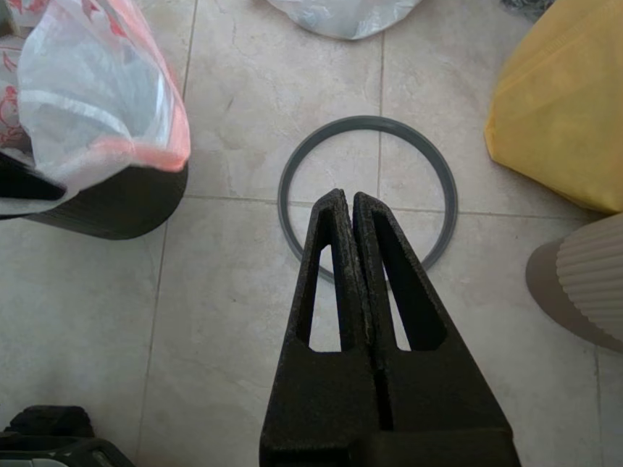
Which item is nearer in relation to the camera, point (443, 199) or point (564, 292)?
point (564, 292)

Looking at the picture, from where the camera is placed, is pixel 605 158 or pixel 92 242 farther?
pixel 92 242

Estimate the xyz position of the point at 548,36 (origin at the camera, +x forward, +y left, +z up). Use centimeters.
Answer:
(53.6, -27.7, 23.1)

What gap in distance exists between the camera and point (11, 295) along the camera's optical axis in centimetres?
65.5

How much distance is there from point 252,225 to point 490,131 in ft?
1.193

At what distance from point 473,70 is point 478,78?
0.015 metres

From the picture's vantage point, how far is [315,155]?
678mm

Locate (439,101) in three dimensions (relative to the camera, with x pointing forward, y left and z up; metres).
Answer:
(0.686, -0.189, 0.196)

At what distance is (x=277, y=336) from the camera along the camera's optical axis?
643 mm

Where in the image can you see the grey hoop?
[450,195]

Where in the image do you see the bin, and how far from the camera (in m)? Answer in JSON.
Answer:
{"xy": [124, 202], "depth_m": 0.527}

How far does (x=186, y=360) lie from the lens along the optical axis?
0.636 meters

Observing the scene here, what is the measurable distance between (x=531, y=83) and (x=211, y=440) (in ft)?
2.010

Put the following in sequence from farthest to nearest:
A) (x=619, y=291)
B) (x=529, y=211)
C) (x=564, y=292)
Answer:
(x=529, y=211)
(x=564, y=292)
(x=619, y=291)

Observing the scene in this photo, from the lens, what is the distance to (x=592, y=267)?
0.497 metres

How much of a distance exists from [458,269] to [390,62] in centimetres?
32.3

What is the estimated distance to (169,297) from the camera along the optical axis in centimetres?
65.1

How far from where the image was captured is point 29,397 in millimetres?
630

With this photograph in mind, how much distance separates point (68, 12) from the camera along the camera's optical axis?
1.240 ft
